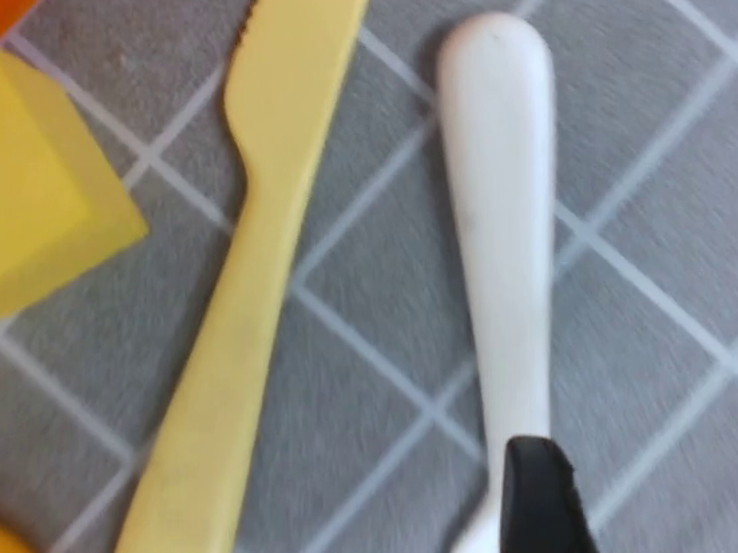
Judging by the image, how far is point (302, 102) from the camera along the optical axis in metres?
0.17

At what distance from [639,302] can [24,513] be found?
13.5 cm

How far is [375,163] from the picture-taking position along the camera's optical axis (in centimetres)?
17.2

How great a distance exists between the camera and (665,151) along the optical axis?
0.17 metres

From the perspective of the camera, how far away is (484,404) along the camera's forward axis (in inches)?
6.62

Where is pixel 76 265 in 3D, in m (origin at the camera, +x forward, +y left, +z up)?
(0.161, 0.058, 0.002)

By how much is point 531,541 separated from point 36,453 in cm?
12.3

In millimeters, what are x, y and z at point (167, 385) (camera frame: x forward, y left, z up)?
(169, 42, -23)

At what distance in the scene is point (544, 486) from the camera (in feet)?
0.30

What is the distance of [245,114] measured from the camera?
6.55 inches

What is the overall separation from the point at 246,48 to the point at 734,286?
0.369ft

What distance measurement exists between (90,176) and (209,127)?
0.03 metres

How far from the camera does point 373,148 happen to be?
0.17 m

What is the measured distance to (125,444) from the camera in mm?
168

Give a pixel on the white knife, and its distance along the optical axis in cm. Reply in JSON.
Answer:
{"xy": [500, 270], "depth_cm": 16.5}
